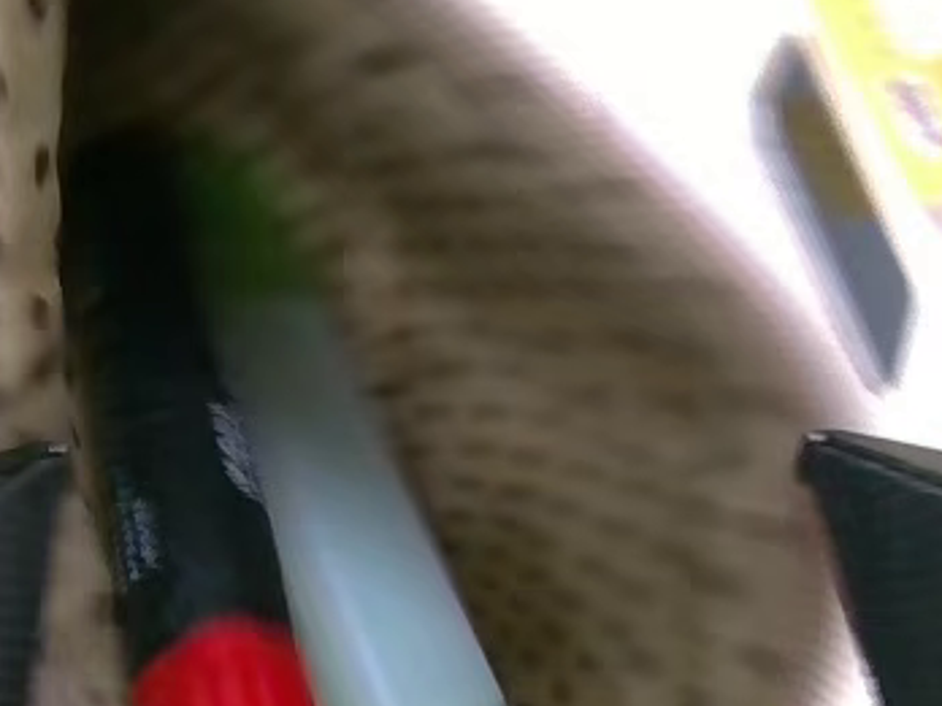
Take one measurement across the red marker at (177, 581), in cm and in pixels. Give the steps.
True size ≈ 1.7 cm
Endpoints: (117, 593), (277, 563)
Size in pixels = √((277 - 117)² + (593 - 563)²) = 163 px
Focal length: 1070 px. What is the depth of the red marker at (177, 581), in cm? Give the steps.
Distance from the camera = focal length · true size / size in pixels = 1070 · 1.7 / 163 = 11.2 cm
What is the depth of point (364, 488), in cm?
14.1
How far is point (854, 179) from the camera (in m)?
0.448
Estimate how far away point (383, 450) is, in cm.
15.0
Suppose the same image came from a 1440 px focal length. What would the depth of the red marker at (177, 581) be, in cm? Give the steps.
Distance from the camera = focal length · true size / size in pixels = 1440 · 1.7 / 163 = 15.0 cm
